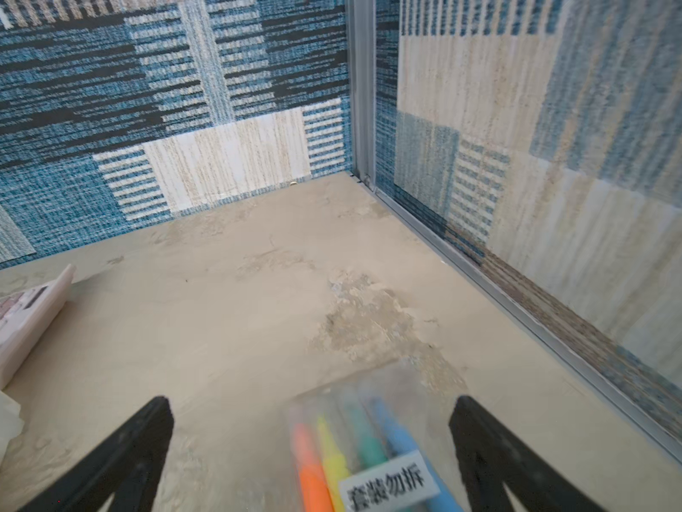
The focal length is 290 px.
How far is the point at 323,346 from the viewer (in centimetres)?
24.9

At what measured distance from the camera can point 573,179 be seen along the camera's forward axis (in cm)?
24.7

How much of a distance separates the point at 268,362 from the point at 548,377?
0.21m

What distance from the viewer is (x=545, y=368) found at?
0.23 metres

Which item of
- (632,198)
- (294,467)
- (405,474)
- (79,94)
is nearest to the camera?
(405,474)

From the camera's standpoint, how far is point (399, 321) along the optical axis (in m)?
0.27

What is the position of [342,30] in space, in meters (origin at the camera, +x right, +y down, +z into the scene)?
(0.000, -0.320, 0.434)

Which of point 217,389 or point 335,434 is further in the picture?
point 217,389

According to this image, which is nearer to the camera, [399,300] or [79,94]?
[399,300]

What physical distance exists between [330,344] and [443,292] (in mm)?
120

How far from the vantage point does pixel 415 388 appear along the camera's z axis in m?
0.22

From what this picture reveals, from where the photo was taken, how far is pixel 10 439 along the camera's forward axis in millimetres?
193

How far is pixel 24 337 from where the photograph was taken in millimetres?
236

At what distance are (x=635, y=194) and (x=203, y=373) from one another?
340 mm

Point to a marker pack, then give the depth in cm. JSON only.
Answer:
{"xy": [362, 443], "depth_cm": 17.8}

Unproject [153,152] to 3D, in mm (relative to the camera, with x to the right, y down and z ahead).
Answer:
(-286, -146, 408)

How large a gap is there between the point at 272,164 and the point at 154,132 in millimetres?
183

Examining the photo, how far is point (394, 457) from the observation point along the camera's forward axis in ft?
0.56
